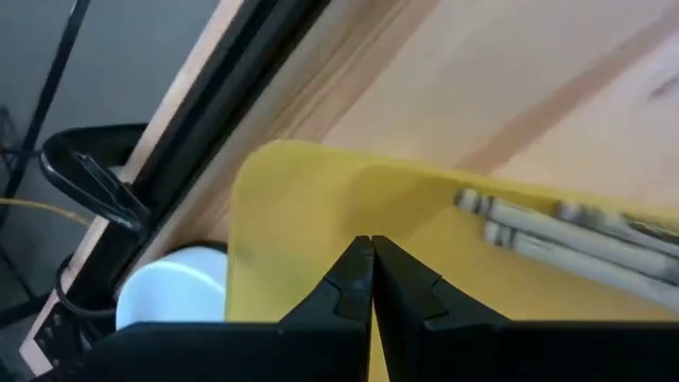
### Is the surface at (215,141) more remote from the camera than the surface at (123,270)? Answer yes or no.
no

### Camera distance of the surface at (491,156)?
126 mm

### Of the surface at (521,257) and the surface at (98,165), which one is farther from the camera?
the surface at (98,165)

### Less than 200 mm between the lens and the surface at (659,179)? Answer yes or no.
yes

### What's the depth of the surface at (68,75) in this frame?
1488 mm

### If I drew a straight line from the surface at (521,257) to the surface at (491,156), how long would it be?
41 mm

